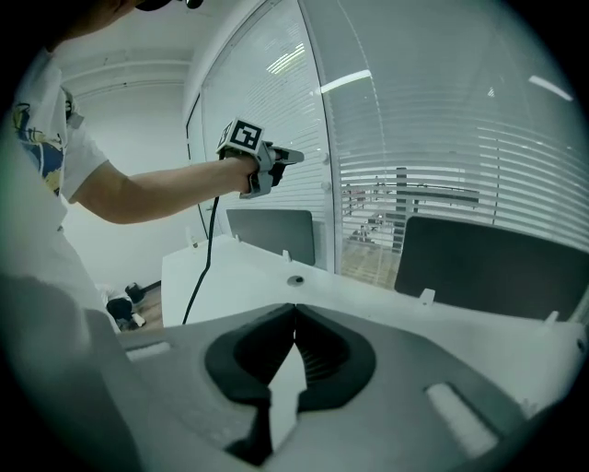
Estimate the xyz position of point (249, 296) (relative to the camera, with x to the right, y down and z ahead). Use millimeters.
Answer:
(-158, 214, 450)

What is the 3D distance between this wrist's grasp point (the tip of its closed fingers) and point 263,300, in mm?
372

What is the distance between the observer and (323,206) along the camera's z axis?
1.585 ft

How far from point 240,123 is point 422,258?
519 mm

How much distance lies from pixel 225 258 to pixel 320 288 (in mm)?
575

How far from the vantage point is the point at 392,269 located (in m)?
0.37

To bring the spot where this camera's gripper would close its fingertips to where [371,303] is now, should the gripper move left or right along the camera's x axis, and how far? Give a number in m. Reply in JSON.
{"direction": "right", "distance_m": 0.226}

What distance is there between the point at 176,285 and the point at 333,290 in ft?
2.31

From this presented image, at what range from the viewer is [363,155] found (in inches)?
13.74

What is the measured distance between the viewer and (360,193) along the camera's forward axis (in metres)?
0.39

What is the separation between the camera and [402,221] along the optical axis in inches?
12.77

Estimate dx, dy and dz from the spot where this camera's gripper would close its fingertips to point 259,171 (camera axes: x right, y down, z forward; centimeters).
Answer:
(-6.6, -18.1, 15.7)

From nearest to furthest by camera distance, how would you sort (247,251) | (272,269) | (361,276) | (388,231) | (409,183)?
(409,183)
(388,231)
(361,276)
(272,269)
(247,251)

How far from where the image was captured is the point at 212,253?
2.761 ft

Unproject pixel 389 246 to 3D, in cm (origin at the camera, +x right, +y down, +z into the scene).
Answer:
(28.3, 3.5, 37.0)

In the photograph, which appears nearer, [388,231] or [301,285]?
[388,231]

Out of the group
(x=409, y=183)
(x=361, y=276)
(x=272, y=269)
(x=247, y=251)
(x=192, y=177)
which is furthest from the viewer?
(x=247, y=251)

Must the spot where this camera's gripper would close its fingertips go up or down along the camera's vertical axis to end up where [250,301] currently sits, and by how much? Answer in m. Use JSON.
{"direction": "down", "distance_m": 0.169}

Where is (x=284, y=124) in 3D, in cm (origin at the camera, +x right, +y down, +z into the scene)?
(-4.2, -44.1, 47.2)

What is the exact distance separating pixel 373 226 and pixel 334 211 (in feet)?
0.45

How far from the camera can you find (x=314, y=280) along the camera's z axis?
0.49 metres

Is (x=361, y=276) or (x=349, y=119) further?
(x=361, y=276)

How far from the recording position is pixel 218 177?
0.23m

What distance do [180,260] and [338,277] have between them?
976 millimetres

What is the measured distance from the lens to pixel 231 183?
0.819 ft

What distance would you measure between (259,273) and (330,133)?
0.59 meters
